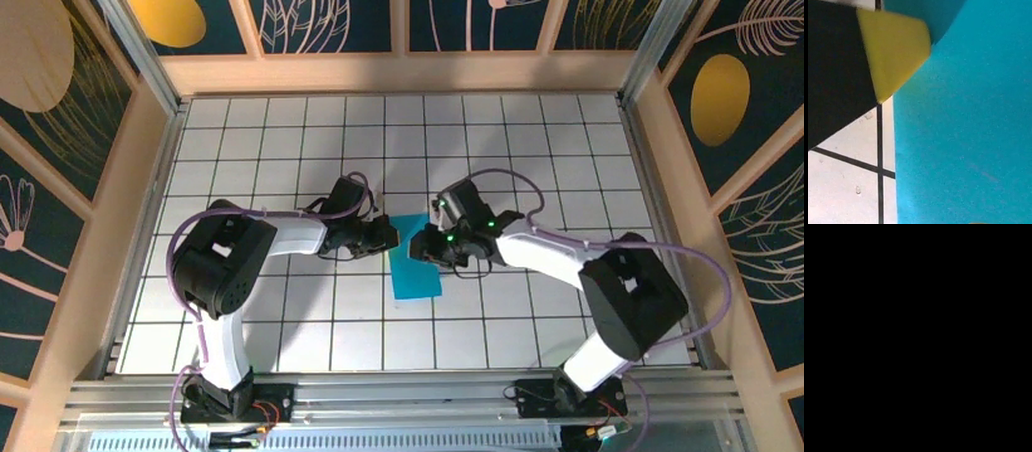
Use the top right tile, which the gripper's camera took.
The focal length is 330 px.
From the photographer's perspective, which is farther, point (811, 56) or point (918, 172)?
point (918, 172)

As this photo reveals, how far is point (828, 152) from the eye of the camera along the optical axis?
0.674ft

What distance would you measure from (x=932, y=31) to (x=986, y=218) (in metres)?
0.086

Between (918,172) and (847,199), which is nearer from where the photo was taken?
(918,172)

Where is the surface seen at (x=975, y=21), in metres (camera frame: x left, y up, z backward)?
(-0.022, 0.036, -0.132)

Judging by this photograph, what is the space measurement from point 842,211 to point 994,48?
143mm

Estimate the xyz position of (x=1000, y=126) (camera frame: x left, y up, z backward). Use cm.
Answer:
(-3.3, -0.6, -13.3)

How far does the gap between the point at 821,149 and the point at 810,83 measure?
0.105 meters

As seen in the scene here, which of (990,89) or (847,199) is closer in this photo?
(990,89)

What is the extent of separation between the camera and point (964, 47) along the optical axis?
13.6cm

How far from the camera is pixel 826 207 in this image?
21.7cm

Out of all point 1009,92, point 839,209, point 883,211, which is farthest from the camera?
point 839,209

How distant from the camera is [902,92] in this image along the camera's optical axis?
0.160m

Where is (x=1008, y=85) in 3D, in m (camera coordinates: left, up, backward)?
(-0.034, 0.010, -0.128)

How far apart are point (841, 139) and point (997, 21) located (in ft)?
0.377

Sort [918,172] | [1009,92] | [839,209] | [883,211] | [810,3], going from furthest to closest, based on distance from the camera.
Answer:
1. [839,209]
2. [883,211]
3. [918,172]
4. [1009,92]
5. [810,3]

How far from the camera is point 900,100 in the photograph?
6.37 inches

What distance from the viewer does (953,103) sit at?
5.68 inches

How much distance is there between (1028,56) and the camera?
0.400 feet

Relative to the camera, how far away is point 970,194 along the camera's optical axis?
14.7 centimetres

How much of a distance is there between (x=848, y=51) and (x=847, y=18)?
0.036 feet

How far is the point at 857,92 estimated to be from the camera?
0.119 meters

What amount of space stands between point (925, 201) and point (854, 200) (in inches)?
2.24
